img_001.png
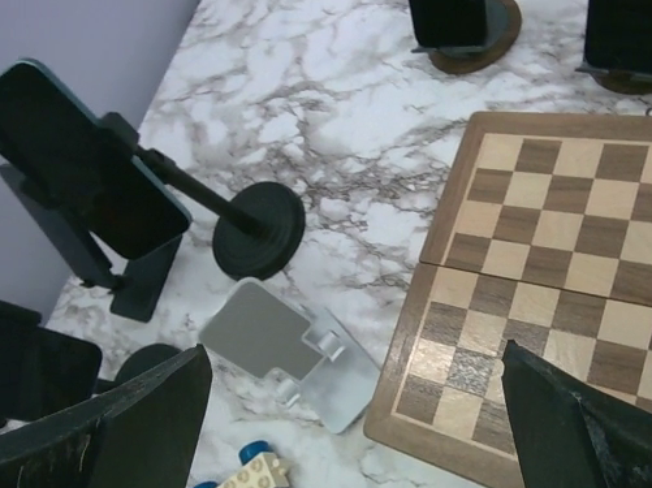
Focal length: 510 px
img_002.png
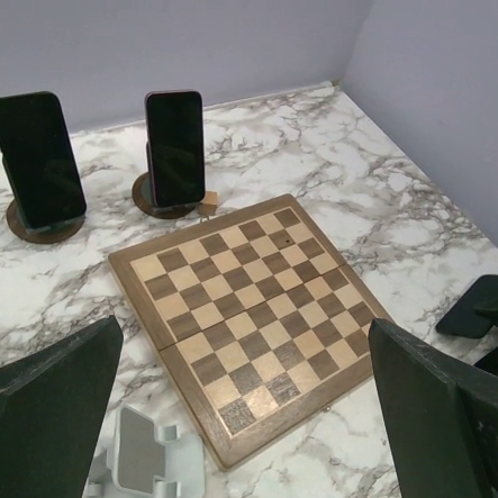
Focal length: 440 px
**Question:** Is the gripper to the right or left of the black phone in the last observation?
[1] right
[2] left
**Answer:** [1] right

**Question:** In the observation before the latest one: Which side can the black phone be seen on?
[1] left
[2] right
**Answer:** [2] right

